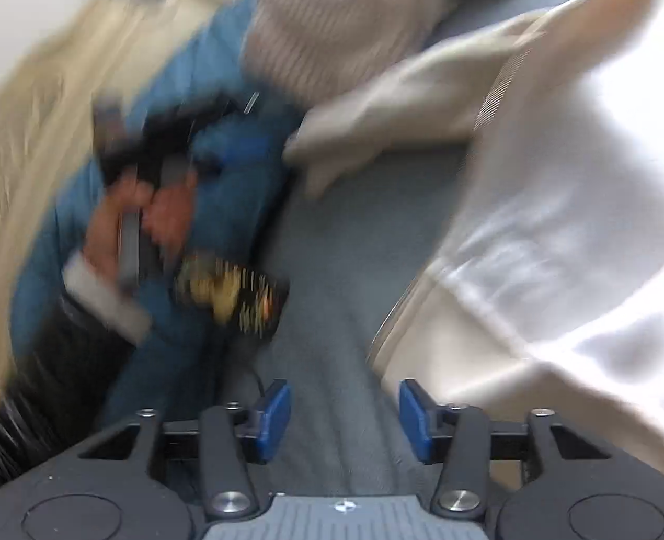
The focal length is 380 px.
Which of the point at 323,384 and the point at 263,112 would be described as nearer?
the point at 323,384

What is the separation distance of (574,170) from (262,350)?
43.8cm

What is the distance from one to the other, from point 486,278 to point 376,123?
207 millimetres

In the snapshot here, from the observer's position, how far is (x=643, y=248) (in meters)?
0.142

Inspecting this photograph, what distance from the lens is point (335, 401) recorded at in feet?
1.104

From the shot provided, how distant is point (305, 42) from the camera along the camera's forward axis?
0.461m

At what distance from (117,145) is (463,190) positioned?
29.2cm

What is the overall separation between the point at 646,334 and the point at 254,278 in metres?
0.466

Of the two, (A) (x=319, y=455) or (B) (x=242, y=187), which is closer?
(A) (x=319, y=455)

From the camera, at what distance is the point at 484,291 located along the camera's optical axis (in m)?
0.239

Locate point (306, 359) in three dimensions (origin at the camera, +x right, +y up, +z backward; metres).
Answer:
(-0.028, -0.095, -0.406)

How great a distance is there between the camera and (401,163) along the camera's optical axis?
37.0 centimetres

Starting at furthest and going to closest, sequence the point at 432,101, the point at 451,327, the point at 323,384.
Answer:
the point at 323,384, the point at 432,101, the point at 451,327

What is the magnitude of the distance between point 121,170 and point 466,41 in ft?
1.032

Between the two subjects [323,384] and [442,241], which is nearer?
[442,241]

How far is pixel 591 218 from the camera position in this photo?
17.4 centimetres

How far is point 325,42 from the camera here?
0.444 m

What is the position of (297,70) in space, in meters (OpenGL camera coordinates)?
(-0.049, 0.270, -0.478)

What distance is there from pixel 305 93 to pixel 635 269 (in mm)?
450

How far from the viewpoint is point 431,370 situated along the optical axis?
0.834 feet

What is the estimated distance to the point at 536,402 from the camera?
6.91 inches

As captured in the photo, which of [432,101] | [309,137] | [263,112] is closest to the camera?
[432,101]

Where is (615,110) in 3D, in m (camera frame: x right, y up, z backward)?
(0.156, 0.093, -0.161)
